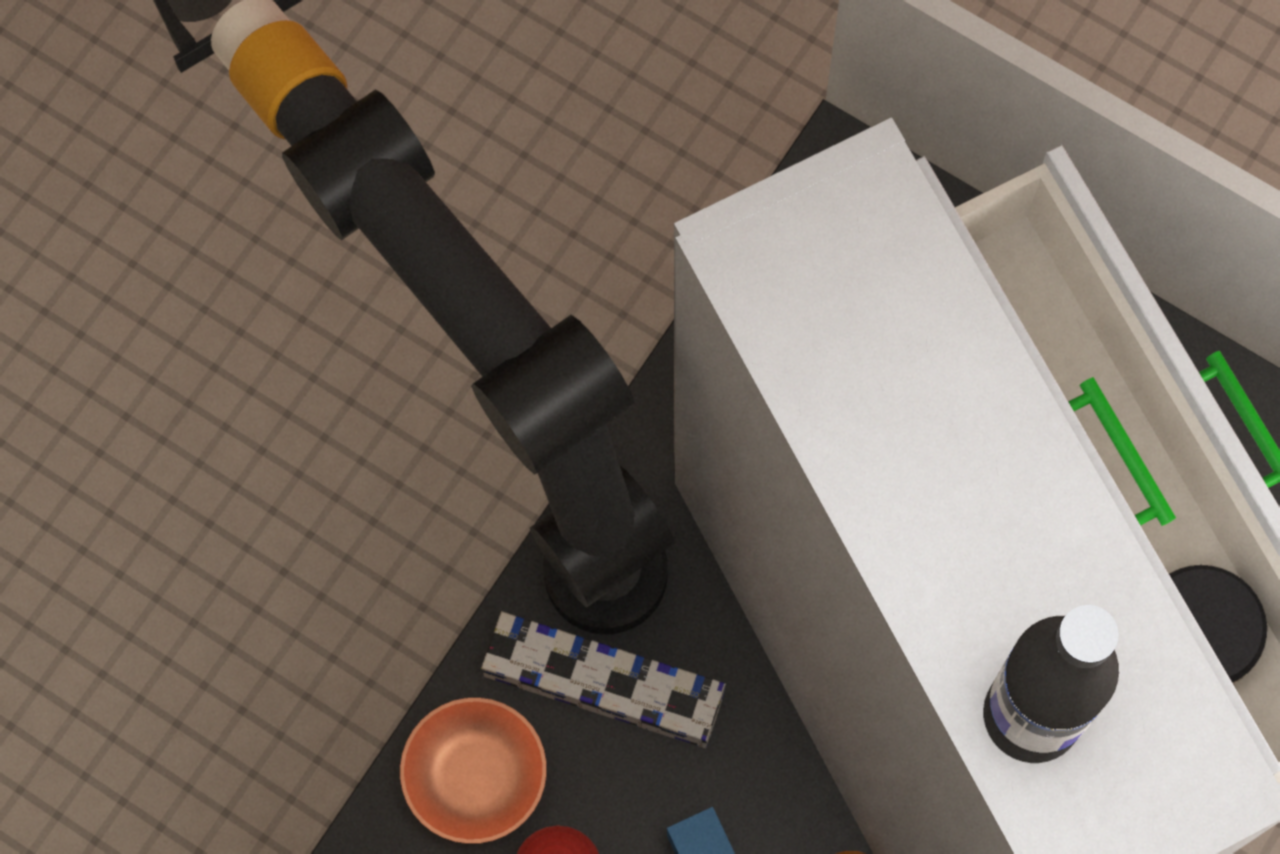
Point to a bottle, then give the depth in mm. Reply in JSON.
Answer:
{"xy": [1053, 684], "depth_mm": 1473}

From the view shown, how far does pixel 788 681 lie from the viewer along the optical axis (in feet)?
7.243

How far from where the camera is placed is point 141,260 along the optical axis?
3.113m

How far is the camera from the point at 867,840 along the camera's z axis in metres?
2.207

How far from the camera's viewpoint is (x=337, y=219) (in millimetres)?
2004

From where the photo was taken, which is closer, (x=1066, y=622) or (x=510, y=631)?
(x=1066, y=622)

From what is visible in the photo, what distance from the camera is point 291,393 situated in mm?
3067

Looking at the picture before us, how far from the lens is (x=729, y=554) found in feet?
7.170

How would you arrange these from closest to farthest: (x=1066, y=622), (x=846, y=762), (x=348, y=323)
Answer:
(x=1066, y=622) < (x=846, y=762) < (x=348, y=323)

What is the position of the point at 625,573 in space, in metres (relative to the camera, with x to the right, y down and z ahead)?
(-0.011, 0.114, 2.129)

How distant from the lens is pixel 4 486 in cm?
304.0

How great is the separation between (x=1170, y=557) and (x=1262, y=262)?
0.424 m

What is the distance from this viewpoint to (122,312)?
309.6 cm

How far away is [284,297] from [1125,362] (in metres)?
1.402

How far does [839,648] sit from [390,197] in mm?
460

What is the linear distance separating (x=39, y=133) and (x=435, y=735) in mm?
1220

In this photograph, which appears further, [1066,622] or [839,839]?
[839,839]

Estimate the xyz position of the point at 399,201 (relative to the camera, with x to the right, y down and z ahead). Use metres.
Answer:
(-0.174, -0.163, 1.978)
